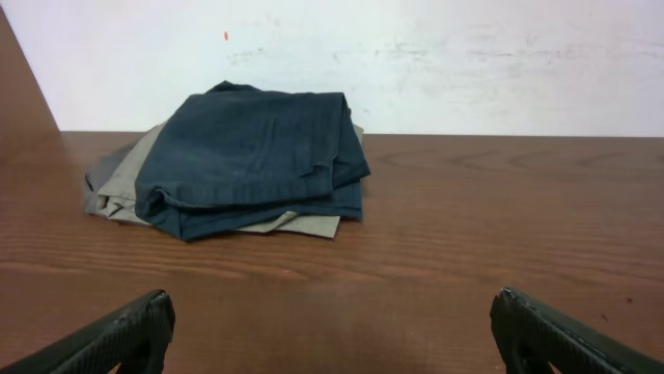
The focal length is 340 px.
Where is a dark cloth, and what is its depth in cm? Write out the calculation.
Location: (256, 156)
Edge pixels: (141, 169), (358, 141)
Size in the image = √((358 − 141)² + (169 − 141)²) = 219 px
Real size ≈ 25.7 cm
Depth = focal length × real size / size in the image = 340 × 25.7 / 219 = 39.9 cm
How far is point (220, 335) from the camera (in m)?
0.275
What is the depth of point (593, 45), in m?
0.526
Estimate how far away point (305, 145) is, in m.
0.426
